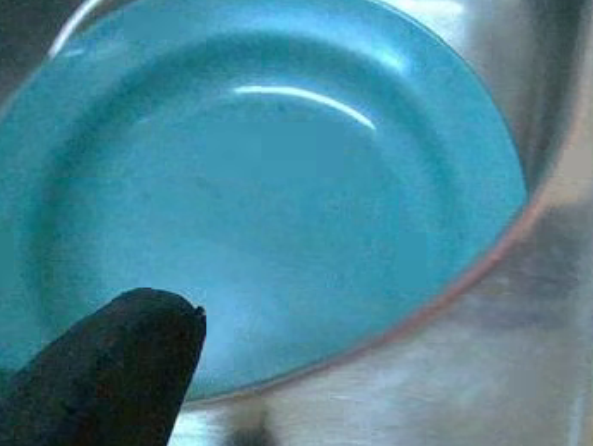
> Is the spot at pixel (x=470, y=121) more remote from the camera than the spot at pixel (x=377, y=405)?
yes
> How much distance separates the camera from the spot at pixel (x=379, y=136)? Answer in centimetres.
Its depth is about 30.2 cm.
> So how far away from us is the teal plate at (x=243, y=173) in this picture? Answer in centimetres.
The camera is 30.6 cm from the teal plate at (x=243, y=173).
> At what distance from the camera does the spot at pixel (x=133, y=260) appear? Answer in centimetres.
Around 28.9 cm.
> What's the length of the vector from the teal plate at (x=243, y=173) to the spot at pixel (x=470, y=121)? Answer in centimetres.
Approximately 10.0 cm.
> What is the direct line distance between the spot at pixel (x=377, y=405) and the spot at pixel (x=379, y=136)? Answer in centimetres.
Estimated: 20.0 cm.
